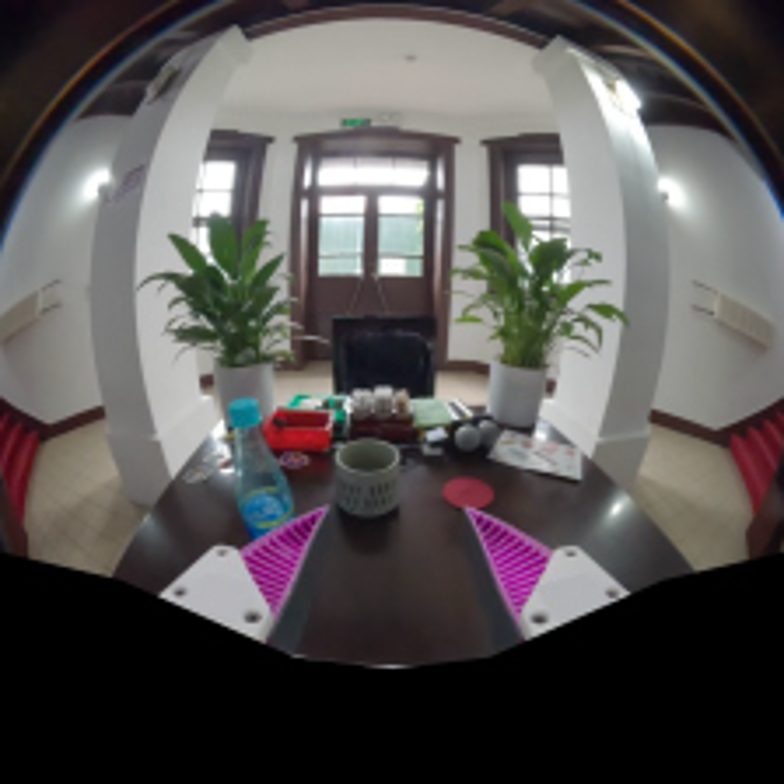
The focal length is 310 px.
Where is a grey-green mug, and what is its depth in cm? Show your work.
Location: (369, 477)
Opposite edges: (337, 477), (397, 477)
Size in pixels = 397 − 337 = 60 px
Real size ≈ 8.5 cm
Depth = focal length × real size ÷ size in pixels = 310 × 8.5 ÷ 60 = 43.9 cm
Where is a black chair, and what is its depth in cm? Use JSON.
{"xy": [383, 355], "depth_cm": 115.0}
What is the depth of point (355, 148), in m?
2.855
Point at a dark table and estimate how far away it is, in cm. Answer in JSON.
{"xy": [386, 579], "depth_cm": 33.6}
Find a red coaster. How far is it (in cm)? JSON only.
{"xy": [470, 495], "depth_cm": 49.2}
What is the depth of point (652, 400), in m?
1.147
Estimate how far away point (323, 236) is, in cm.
343.7
